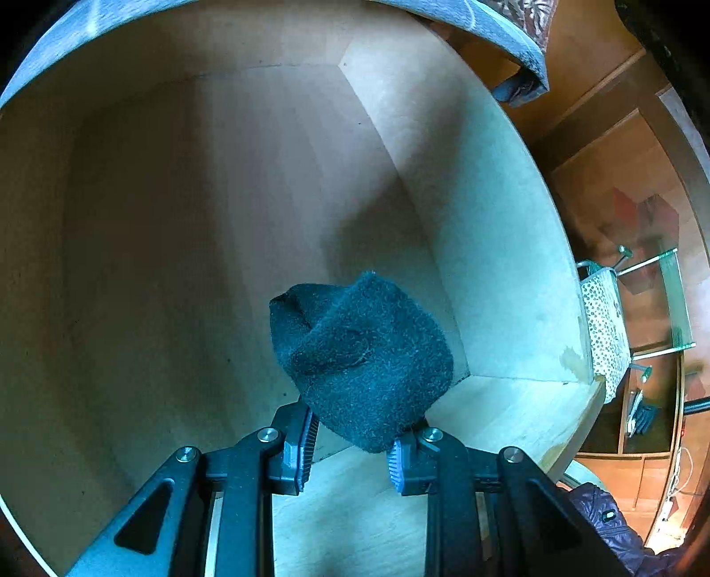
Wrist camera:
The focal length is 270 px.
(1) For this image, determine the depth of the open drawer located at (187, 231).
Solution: ~15.7 cm
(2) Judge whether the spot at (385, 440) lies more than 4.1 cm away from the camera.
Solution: yes
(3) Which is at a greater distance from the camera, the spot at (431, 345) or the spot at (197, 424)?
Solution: the spot at (197, 424)
